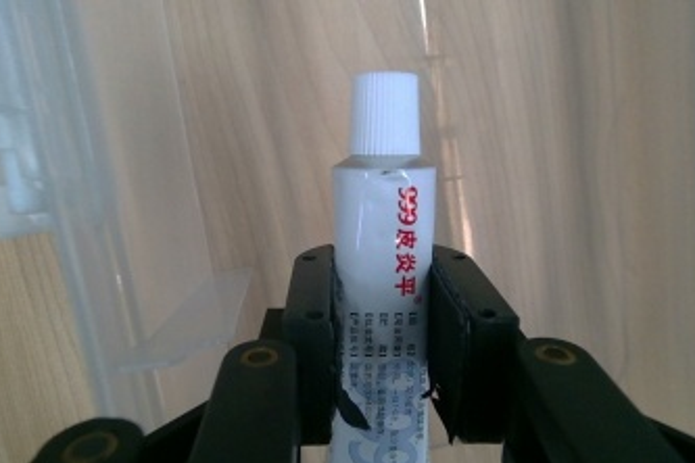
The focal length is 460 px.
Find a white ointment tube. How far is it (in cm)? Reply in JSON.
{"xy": [380, 251], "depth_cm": 8.9}
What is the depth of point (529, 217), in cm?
19.1
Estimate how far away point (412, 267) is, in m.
0.090
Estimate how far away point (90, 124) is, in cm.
16.3
